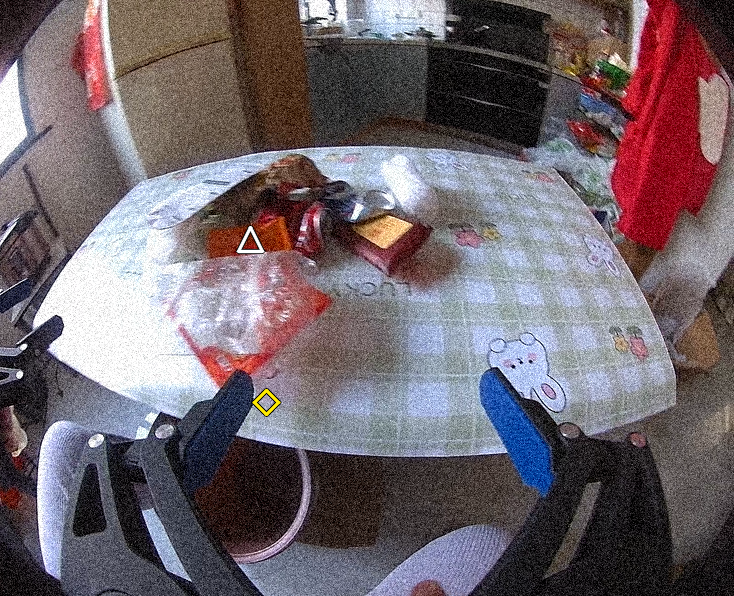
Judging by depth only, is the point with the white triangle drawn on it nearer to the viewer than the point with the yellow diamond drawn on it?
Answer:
No
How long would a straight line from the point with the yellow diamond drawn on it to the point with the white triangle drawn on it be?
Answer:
About 188 mm
